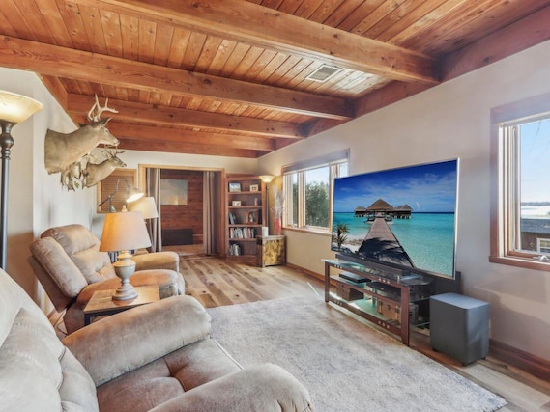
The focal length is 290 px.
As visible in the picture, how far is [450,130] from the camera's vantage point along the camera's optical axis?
2.60 m

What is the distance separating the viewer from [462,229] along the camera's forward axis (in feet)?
8.27

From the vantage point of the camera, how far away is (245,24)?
1.86m

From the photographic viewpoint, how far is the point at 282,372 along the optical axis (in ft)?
3.10

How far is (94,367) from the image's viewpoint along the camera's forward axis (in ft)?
3.76

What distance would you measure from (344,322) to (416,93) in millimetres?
2413

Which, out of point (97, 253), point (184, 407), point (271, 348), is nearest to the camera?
point (184, 407)

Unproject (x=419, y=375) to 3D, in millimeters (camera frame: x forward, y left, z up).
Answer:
(1982, -995, -1169)

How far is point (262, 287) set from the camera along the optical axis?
406 centimetres

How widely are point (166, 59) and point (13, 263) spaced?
2279 mm

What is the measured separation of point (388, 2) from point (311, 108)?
1.64 m

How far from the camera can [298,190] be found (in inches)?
204

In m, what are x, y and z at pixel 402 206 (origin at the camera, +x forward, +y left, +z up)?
(2.57, -1.14, -0.01)

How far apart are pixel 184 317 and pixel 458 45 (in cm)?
295

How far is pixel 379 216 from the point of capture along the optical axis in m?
2.80

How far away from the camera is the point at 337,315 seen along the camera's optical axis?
2.99m

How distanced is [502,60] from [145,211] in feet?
14.4

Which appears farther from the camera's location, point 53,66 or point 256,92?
point 256,92

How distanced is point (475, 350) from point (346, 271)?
1.39 meters

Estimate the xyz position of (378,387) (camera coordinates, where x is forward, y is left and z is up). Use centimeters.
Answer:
(186, -67, -118)

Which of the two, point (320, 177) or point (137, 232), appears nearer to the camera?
point (137, 232)

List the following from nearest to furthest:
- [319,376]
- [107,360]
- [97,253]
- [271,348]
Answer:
[107,360] < [319,376] < [271,348] < [97,253]
